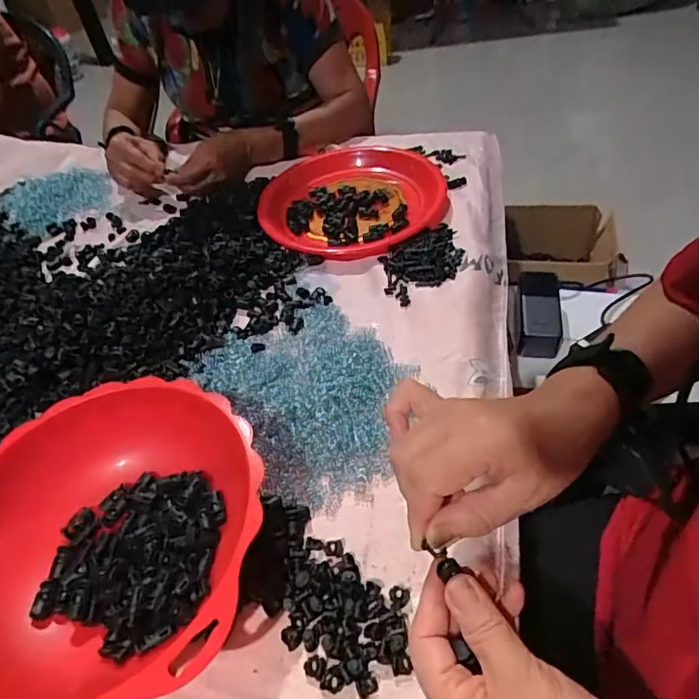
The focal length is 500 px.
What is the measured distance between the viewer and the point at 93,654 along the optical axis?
35.1cm

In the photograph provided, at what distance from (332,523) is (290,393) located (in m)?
0.13

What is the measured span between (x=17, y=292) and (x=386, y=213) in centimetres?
49.9

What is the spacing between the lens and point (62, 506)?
16.68 inches

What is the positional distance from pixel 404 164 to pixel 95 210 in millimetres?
513

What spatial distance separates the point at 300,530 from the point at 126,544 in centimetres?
13.6

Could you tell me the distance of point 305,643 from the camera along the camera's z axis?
34.5 cm

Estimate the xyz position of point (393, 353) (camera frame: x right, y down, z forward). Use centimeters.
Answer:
(4.6, 0.4, 52.3)

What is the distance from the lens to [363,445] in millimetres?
444

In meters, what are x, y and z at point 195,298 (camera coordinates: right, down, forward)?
(-0.178, -0.058, 0.579)

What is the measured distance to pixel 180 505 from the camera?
0.41 metres

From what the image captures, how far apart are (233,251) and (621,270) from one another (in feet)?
2.85

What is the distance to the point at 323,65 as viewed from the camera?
92.7cm

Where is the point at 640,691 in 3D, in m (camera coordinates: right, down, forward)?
(0.197, 0.230, 0.339)

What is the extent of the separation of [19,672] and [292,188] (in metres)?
0.64

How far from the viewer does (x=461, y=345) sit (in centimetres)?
51.5

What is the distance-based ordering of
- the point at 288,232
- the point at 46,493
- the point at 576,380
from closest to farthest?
the point at 576,380, the point at 46,493, the point at 288,232

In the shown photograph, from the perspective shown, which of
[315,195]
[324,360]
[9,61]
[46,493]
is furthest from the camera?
[9,61]

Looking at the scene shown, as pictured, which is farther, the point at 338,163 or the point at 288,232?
the point at 338,163

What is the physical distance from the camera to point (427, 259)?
1.966 ft

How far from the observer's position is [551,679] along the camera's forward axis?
0.778 ft

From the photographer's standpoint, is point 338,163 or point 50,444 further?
point 338,163
